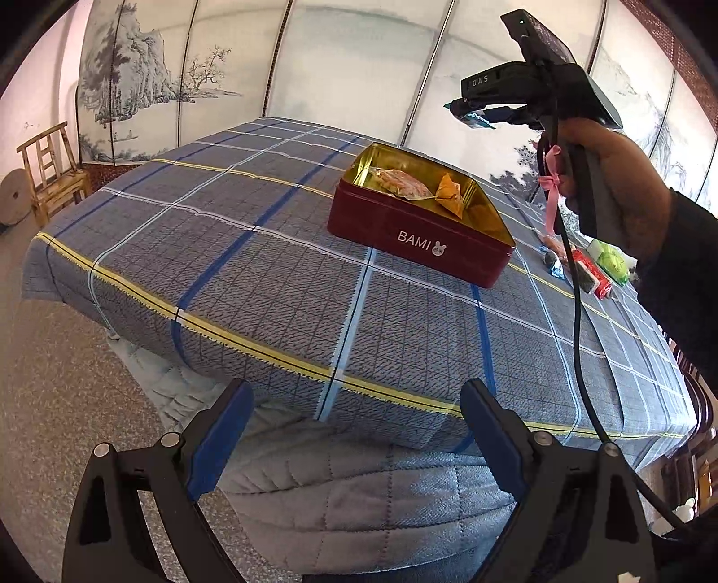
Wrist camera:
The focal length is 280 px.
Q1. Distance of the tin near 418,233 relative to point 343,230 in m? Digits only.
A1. 0.066

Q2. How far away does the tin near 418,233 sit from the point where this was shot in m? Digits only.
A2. 0.229

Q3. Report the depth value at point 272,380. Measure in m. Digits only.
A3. 0.155

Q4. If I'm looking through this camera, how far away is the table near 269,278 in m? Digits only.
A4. 0.187

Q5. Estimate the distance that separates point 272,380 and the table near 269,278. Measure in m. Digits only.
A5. 0.072

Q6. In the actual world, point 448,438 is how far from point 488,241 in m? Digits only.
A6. 0.166

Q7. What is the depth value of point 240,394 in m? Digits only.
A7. 0.095

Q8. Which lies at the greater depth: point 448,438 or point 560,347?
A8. point 560,347

